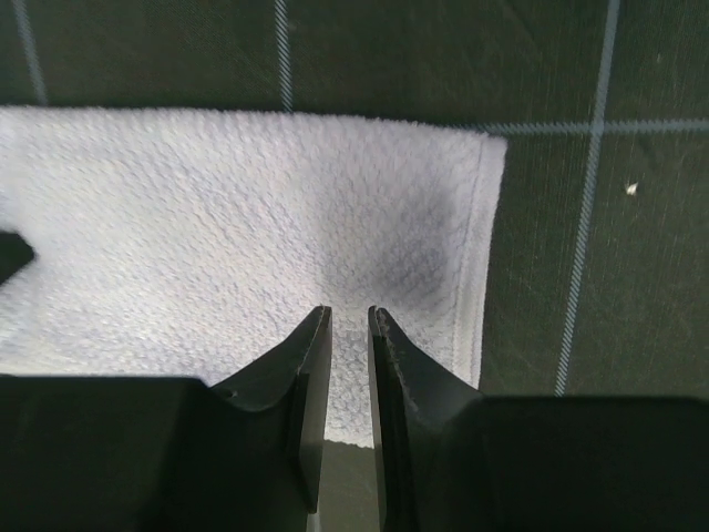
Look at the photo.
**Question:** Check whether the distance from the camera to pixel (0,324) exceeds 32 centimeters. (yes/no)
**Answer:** no

